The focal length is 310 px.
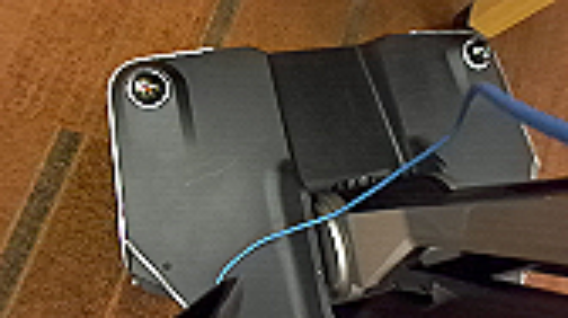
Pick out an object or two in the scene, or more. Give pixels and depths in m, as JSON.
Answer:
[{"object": "wooden floor", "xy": [59, 103], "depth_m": 0.647}]

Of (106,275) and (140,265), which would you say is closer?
(140,265)

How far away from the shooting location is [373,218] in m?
0.281

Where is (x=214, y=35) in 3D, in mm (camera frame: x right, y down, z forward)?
(-165, -297, 733)

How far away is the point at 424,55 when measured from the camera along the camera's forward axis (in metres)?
0.517

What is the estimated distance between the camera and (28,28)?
0.651m

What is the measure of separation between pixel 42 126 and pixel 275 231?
573mm

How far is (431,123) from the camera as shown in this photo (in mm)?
491

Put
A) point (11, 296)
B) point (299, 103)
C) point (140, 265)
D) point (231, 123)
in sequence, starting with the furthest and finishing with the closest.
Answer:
1. point (11, 296)
2. point (299, 103)
3. point (231, 123)
4. point (140, 265)

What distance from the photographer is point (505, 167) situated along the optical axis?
1.663 feet

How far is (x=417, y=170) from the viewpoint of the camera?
46.2 centimetres

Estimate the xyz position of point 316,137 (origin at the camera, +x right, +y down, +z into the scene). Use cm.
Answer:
(5.0, -3.5, 47.8)

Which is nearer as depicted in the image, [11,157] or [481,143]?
[481,143]

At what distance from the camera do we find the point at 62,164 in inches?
25.05

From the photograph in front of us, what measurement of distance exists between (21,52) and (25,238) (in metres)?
0.387

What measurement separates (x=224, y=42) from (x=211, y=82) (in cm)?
35.7

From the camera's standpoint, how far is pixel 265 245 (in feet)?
1.264

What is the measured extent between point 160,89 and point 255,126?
13.6cm
